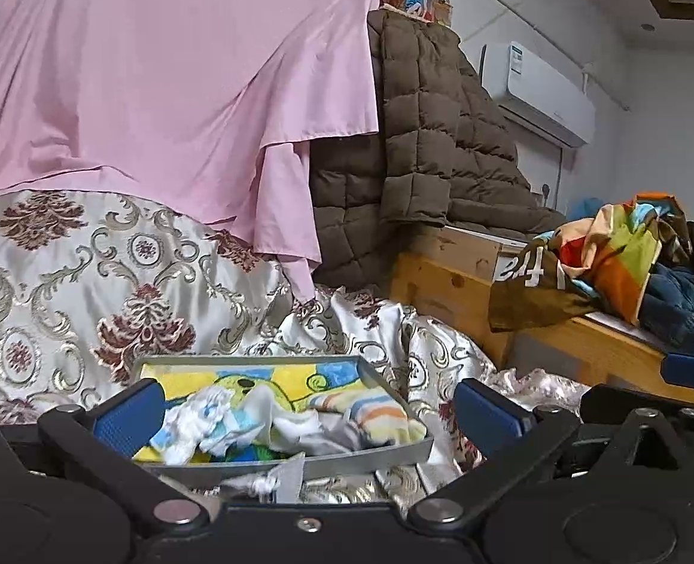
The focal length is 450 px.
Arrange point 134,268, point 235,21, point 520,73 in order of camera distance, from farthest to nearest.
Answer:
point 520,73, point 235,21, point 134,268

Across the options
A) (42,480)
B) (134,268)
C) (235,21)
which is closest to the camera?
(42,480)

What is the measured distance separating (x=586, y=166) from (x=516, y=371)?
2148 millimetres

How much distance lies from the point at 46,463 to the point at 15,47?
113.8 centimetres

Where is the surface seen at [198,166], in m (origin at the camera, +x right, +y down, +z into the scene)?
(-0.374, -0.294, 1.066)

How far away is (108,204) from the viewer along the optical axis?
0.724 metres

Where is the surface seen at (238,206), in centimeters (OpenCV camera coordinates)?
(-26.2, -18.3, 105.6)

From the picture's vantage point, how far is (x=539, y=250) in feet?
2.243

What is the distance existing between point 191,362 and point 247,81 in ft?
2.641

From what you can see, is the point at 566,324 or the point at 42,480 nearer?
the point at 42,480

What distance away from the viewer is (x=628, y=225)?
24.15 inches

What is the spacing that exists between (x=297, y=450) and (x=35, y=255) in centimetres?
48.7

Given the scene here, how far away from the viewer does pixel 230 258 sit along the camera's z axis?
0.787 metres

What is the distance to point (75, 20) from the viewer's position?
0.793 metres

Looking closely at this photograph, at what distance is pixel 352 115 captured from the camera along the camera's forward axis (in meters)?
0.903

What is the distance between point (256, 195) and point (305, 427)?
2.051 feet

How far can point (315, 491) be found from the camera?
44.6 centimetres

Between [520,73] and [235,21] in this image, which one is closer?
[235,21]

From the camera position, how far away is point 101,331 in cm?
58.0

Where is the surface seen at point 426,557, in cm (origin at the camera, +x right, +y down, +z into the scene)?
(1.1, 3.6, 5.0)

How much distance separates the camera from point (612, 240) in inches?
23.72

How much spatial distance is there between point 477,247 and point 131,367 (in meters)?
0.639

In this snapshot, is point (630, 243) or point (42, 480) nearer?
point (42, 480)
